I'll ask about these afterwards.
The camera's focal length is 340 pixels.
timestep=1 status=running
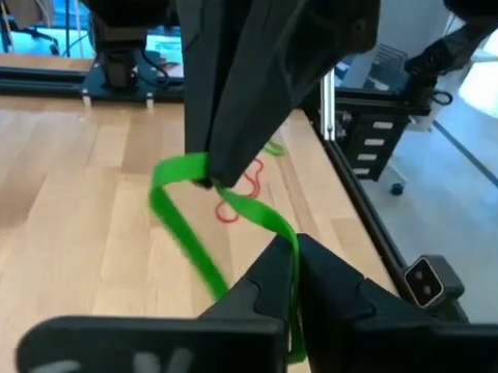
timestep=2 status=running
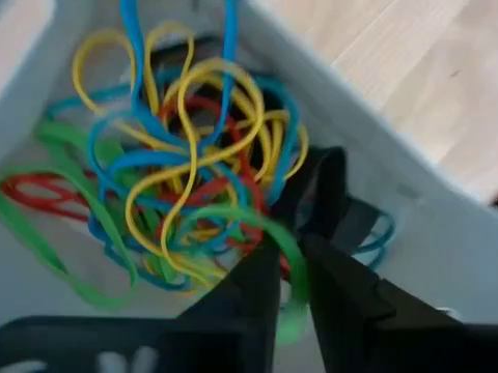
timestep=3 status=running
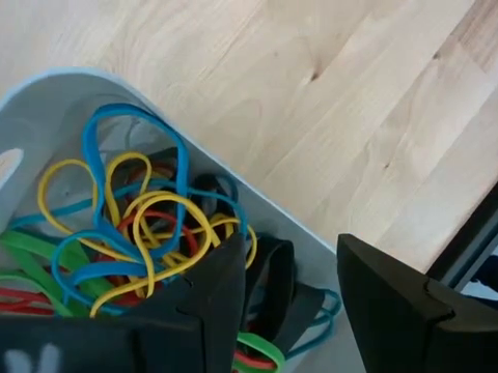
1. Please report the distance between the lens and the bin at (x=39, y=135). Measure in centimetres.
Approximately 11.5 cm.
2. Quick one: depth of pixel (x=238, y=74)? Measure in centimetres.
Approximately 17.7 cm.
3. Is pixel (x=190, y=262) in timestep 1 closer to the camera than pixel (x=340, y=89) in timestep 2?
No.
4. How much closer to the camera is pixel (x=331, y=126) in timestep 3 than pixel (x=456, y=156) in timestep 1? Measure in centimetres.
195.8 cm.
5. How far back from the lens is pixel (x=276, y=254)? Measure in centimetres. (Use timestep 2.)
Approximately 8.7 cm.
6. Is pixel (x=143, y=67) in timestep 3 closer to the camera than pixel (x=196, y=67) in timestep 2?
No.
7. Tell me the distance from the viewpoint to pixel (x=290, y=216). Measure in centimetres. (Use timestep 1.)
Approximately 45.2 cm.
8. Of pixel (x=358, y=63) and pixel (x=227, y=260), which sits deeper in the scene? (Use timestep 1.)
Pixel (x=358, y=63).
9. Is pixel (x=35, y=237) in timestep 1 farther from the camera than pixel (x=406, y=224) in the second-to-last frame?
Yes.
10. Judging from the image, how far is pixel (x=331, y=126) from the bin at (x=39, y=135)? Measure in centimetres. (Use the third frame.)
Approximately 14.3 cm.
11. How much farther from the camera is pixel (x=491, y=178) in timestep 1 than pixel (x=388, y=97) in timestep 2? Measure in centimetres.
183.6 cm.
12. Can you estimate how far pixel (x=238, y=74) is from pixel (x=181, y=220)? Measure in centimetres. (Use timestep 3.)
Approximately 8.3 cm.
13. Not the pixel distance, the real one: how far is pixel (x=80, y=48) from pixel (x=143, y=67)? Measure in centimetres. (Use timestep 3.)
Approximately 3.0 cm.
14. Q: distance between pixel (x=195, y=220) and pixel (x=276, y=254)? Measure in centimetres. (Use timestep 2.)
Approximately 6.9 cm.
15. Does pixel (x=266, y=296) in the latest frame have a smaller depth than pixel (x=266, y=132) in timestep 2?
No.
